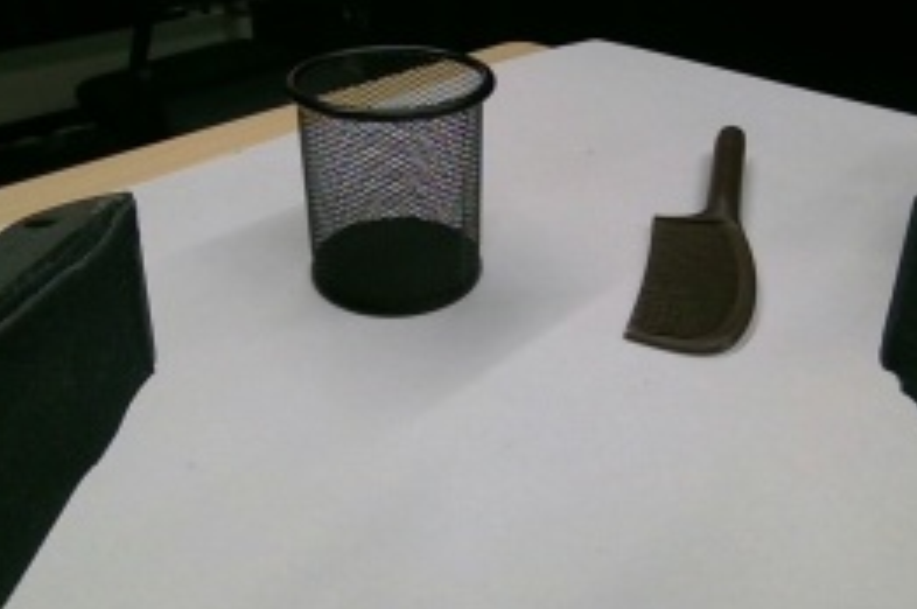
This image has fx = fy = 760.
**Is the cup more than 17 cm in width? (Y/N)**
N

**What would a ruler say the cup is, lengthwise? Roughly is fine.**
13 cm

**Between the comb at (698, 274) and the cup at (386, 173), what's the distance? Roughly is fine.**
16 cm

